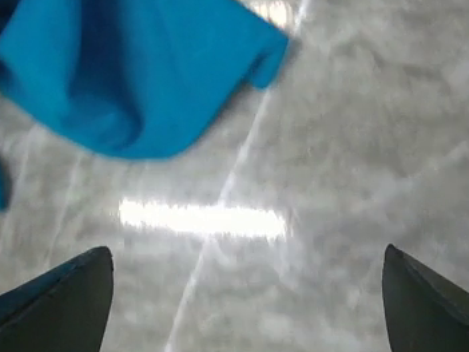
Left or right: which way must the jaws travel to line up with the teal cloth at pixel (102, 35)?

left

Looking down the gripper's axis, how far ahead of the tips is the teal cloth at pixel (102, 35), in cm? Digits only.

12.2

